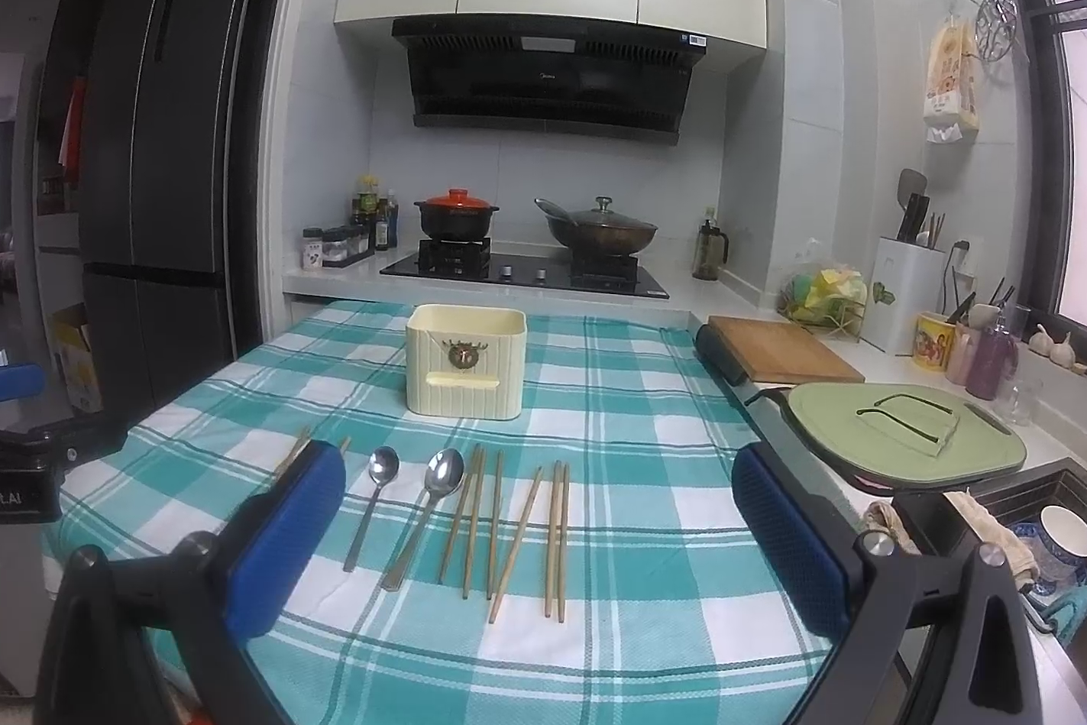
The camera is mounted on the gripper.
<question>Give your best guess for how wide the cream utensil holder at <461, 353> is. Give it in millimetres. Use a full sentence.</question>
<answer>The cream utensil holder at <461, 353> measures 155 mm across.</answer>
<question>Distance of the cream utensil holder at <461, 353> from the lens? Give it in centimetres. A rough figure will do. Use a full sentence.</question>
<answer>The range from the camera to the cream utensil holder at <461, 353> is 59 cm.</answer>
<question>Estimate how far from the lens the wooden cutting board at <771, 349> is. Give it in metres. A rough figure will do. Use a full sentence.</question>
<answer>Along the camera's viewing axis, the wooden cutting board at <771, 349> is 0.73 m out.</answer>
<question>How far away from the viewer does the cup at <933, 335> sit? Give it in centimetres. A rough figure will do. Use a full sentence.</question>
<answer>The distance between the lens and the cup at <933, 335> is 70 cm.</answer>
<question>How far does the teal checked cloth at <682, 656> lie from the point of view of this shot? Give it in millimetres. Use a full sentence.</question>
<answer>In camera coordinates, the teal checked cloth at <682, 656> has a depth of 262 mm.</answer>
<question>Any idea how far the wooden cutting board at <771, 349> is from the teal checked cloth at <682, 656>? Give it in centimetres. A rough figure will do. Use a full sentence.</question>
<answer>The straight-line distance between the wooden cutting board at <771, 349> and the teal checked cloth at <682, 656> is 58 cm.</answer>
